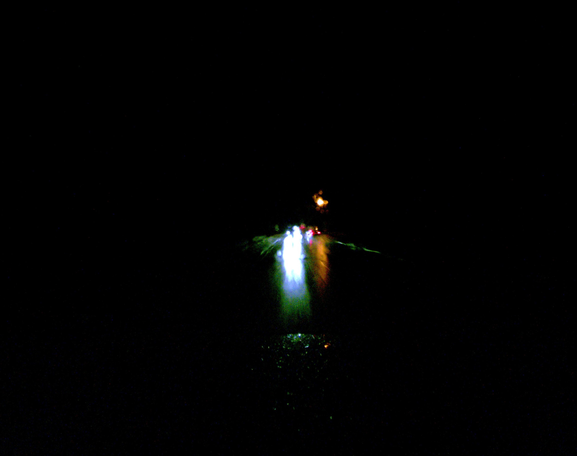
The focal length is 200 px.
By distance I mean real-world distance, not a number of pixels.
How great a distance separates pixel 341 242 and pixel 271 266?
40.7 feet

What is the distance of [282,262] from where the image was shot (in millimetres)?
10075

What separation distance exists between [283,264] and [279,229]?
45108 millimetres

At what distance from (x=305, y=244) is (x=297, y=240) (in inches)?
282

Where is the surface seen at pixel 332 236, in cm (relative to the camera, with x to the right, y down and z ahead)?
(607, 94, 2875)

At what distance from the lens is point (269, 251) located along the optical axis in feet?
49.1

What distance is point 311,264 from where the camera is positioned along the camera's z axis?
362 inches

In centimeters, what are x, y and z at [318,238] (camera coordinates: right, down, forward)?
(356, 102, 2498)

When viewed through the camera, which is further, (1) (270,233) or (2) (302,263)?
(1) (270,233)

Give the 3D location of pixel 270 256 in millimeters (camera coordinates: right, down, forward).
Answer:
(-1143, 1612, 12308)

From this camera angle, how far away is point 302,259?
10976mm

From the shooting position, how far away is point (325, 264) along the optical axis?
30.3ft

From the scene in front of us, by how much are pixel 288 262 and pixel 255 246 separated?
812cm

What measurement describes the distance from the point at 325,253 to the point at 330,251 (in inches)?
54.4

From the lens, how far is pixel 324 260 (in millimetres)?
10183

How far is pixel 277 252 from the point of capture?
14.1 m

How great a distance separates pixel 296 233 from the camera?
130ft

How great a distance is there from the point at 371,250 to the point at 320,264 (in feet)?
16.6

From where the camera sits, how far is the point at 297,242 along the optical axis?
2248 centimetres
